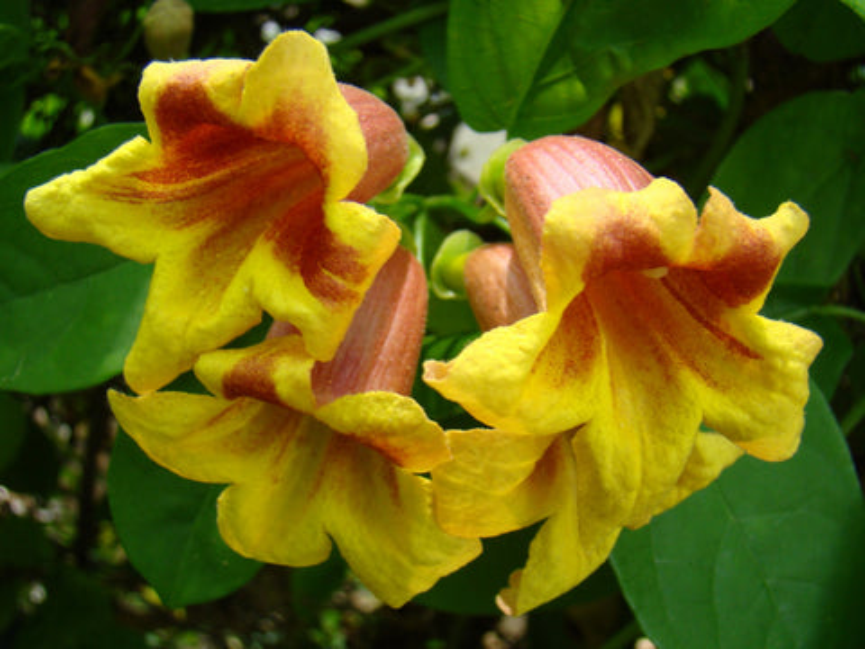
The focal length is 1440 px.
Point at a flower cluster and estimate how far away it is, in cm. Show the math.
Position in the image: (352, 309)
Endpoints: (33, 222), (795, 433)
Size in the image = √((795 - 33)² + (433 - 222)²) = 791 px
Actual size ≈ 8.5 cm
Distance from the camera = focal length · actual size / size in the image = 1440 · 8.5 / 791 = 15.5 cm
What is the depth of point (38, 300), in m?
0.185
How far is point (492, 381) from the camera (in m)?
0.138
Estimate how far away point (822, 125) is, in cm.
20.9
